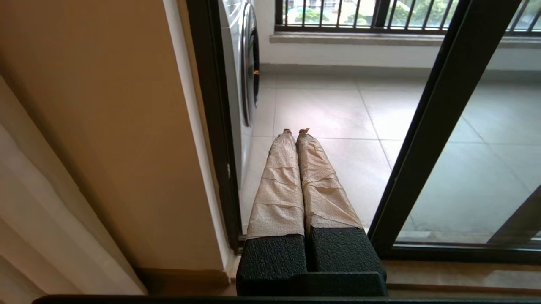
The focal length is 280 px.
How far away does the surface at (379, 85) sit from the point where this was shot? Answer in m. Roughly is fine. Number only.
1.92
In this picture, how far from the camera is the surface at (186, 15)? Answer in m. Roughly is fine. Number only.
0.41
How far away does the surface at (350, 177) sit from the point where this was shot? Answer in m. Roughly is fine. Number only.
1.35
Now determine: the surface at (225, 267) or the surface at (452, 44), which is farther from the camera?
surface at (225, 267)
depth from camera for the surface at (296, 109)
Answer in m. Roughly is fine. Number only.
1.73
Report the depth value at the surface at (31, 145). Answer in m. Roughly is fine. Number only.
0.35
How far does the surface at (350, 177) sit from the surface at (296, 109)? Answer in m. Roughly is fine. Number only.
0.60
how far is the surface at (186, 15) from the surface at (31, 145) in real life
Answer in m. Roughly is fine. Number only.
0.27
